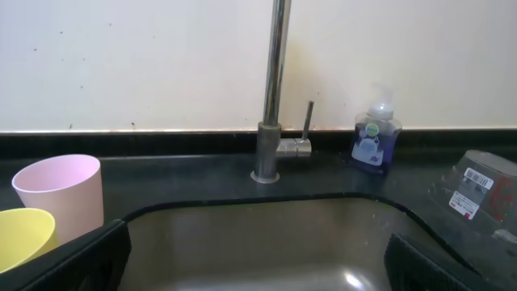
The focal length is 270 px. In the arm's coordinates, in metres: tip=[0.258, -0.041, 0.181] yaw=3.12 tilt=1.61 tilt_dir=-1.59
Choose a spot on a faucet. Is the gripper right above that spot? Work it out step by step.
Faucet: pixel (275, 97)
Where the gripper would land: below the image
Error right in the image ≈ 0.021 m
Error up in the image ≈ 0.318 m
Image right, in the arm's axes = (cos(yaw), sin(yaw)) = (cos(3.12), sin(3.12)) = (-1.000, 0.022)
Image up, in the arm's axes = (-sin(yaw), cos(yaw)) = (-0.022, -1.000)
Move = error right × image right + error up × image up = 0.021 × (-1.000, 0.022) + 0.318 × (-0.022, -1.000) = (-0.028, -0.318) m
New position = tip + move = (0.258, -0.041) + (-0.028, -0.318) = (0.230, -0.359) m
Distance to move = √((-0.028)² + (-0.318)²) = 0.319 m
Lined up (within 0.02 m)? 0.319 ≥ 0.02, so no
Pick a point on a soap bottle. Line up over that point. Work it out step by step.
Soap bottle: pixel (376, 137)
Where the gripper would land: below the image
Error right in the image ≈ 0.207 m
Error up in the image ≈ 0.364 m
Image right, in the arm's axes = (cos(yaw), sin(yaw)) = (cos(3.12), sin(3.12)) = (-1.000, 0.022)
Image up, in the arm's axes = (-sin(yaw), cos(yaw)) = (-0.022, -1.000)
Move = error right × image right + error up × image up = 0.207 × (-1.000, 0.022) + 0.364 × (-0.022, -1.000) = (-0.215, -0.359) m
New position = tip + move = (0.258, -0.041) + (-0.215, -0.359) = (0.043, -0.400) m
Distance to move = √((-0.215)² + (-0.359)²) = 0.418 m
Already lined up (within 0.02 m)? 0.418 ≥ 0.02, so no
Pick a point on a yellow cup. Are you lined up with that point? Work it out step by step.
Yellow cup: pixel (24, 235)
Where the gripper would land: below the image
Error right in the image ≈ -0.199 m
Error up in the image ≈ 0.088 m
Image right, in the arm's axes = (cos(yaw), sin(yaw)) = (cos(3.12), sin(3.12)) = (-1.000, 0.022)
Image up, in the arm's axes = (-sin(yaw), cos(yaw)) = (-0.022, -1.000)
Move = error right × image right + error up × image up = -0.199 × (-1.000, 0.022) + 0.088 × (-0.022, -1.000) = (0.197, -0.092) m
New position = tip + move = (0.258, -0.041) + (0.197, -0.092) = (0.455, -0.133) m
Distance to move = √(0.197² + (-0.092)²) = 0.217 m
Lined up (within 0.02 m)? 0.217 ≥ 0.02, so no
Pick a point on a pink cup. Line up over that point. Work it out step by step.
Pink cup: pixel (61, 192)
Where the gripper would land: below the image
Error right in the image ≈ -0.191 m
Error up in the image ≈ 0.128 m
Image right, in the arm's axes = (cos(yaw), sin(yaw)) = (cos(3.12), sin(3.12)) = (-1.000, 0.022)
Image up, in the arm's axes = (-sin(yaw), cos(yaw)) = (-0.022, -1.000)
Move = error right × image right + error up × image up = -0.191 × (-1.000, 0.022) + 0.128 × (-0.022, -1.000) = (0.188, -0.132) m
New position = tip + move = (0.258, -0.041) + (0.188, -0.132) = (0.446, -0.173) m
Distance to move = √(0.188² + (-0.132)²) = 0.230 m
Already lined up (within 0.02 m)? 0.230 ≥ 0.02, so no
